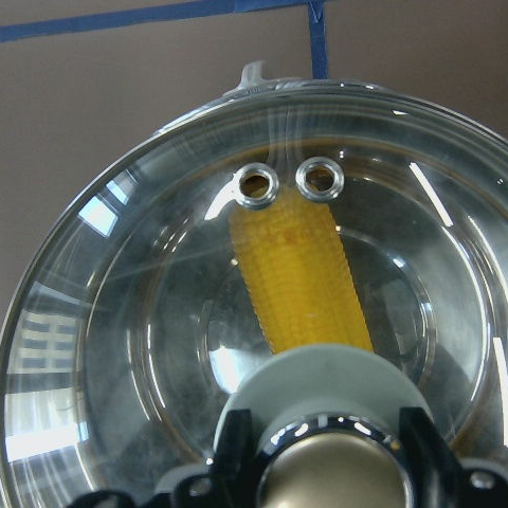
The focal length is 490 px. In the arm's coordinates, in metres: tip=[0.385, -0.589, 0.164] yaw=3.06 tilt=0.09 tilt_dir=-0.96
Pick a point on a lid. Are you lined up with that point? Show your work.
Lid: at (487, 291)
Going straight down, the gripper lands at: (325, 434)
Gap right in the image ~ 0.080 m
Gap up in the image ~ 0.038 m
Image right, in the arm's axes = (cos(yaw), sin(yaw)) = (cos(3.06), sin(3.06)) = (-0.997, 0.082)
Image up, in the arm's axes = (-sin(yaw), cos(yaw)) = (-0.082, -0.997)
Move = gap right * image right + gap up * image up = 0.080 * (-0.997, 0.082) + 0.038 * (-0.082, -0.997) = (-0.083, -0.031) m
Target = tip + move = (0.385, -0.589) + (-0.083, -0.031) = (0.302, -0.620) m
Distance to move = sqrt((-0.083)**2 + (-0.031)**2) = 0.089 m
Lined up (within 0.02 m)? 0.089 >= 0.02, so no
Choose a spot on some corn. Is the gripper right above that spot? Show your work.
Corn: at (289, 253)
Going straight down, the gripper lands at: (325, 434)
Gap right in the image ~ -0.014 m
Gap up in the image ~ 0.058 m
Image right, in the arm's axes = (cos(yaw), sin(yaw)) = (cos(3.06), sin(3.06)) = (-0.997, 0.082)
Image up, in the arm's axes = (-sin(yaw), cos(yaw)) = (-0.082, -0.997)
Move = gap right * image right + gap up * image up = -0.014 * (-0.997, 0.082) + 0.058 * (-0.082, -0.997) = (0.009, -0.059) m
Target = tip + move = (0.385, -0.589) + (0.009, -0.059) = (0.394, -0.648) m
Distance to move = sqrt(0.009**2 + (-0.059)**2) = 0.060 m
Lined up (within 0.02 m)? 0.060 >= 0.02, so no
